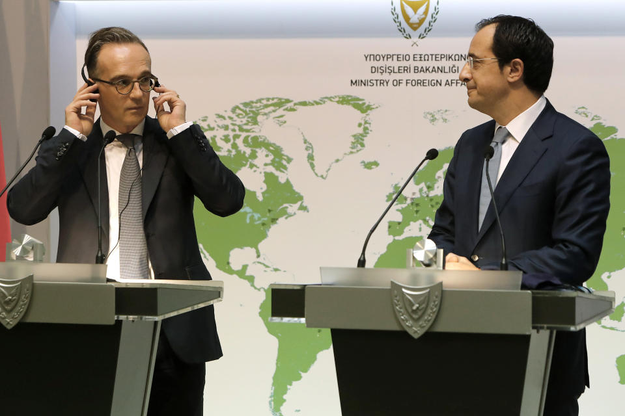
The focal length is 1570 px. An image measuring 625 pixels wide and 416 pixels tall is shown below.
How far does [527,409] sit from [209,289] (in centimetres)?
105

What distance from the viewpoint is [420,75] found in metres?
8.64

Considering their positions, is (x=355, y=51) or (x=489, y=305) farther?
(x=355, y=51)

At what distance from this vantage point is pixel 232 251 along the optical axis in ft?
29.3

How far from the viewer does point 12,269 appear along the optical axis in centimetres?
385

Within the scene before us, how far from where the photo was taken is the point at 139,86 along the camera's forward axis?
529 centimetres

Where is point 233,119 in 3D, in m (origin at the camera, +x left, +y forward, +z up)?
(0.45, 8.96, 0.50)

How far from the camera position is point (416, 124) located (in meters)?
8.68

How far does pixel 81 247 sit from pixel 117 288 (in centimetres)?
139

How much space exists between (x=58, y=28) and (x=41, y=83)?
341 millimetres

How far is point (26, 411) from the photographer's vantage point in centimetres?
387

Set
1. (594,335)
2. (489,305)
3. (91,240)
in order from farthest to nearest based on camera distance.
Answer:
(594,335)
(91,240)
(489,305)

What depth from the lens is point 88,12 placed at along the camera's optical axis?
9.09 m

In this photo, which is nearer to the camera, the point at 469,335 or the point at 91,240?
the point at 469,335

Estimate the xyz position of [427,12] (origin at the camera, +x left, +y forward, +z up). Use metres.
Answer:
(-0.63, 8.62, 1.08)

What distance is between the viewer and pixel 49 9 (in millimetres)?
8852

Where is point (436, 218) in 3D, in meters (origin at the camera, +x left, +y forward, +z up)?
(-0.44, 5.60, -0.04)

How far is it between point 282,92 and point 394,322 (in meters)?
5.47

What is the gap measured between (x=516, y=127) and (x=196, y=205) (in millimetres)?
3998

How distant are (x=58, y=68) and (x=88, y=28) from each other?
330mm

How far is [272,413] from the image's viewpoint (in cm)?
868

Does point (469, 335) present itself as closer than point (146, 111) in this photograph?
Yes

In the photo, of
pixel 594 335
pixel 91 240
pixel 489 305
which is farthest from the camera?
pixel 594 335
